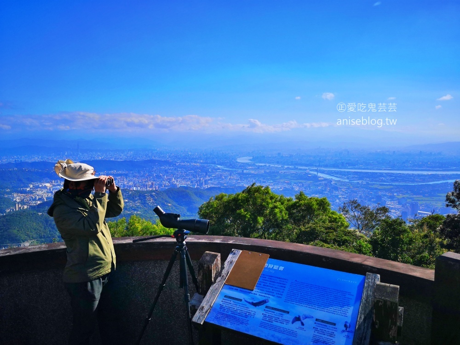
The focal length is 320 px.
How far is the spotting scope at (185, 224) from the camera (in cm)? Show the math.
Endpoints: (153, 211), (209, 226)
Actual span ≈ 39.9 cm
Span in the image = √((209 − 153)² + (226 − 211)²) = 58 px
Depth = focal length × actual span / span in the image = 320 × 39.9 / 58 = 220.1 cm
